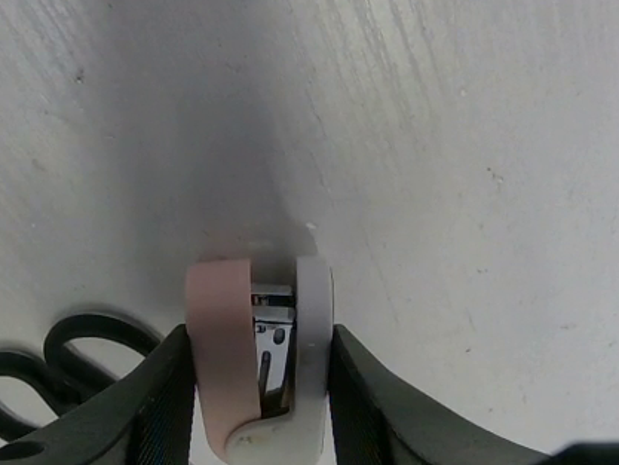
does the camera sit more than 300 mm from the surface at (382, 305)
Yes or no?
No.
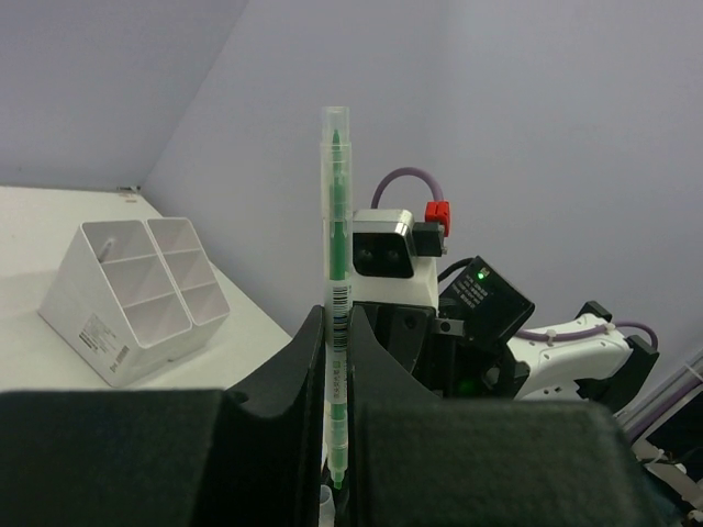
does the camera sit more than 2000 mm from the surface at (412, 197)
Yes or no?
No.
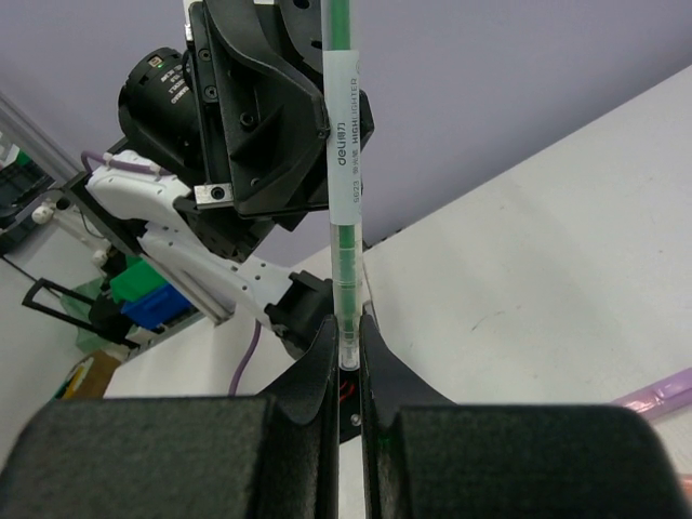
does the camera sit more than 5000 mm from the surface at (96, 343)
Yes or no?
No.
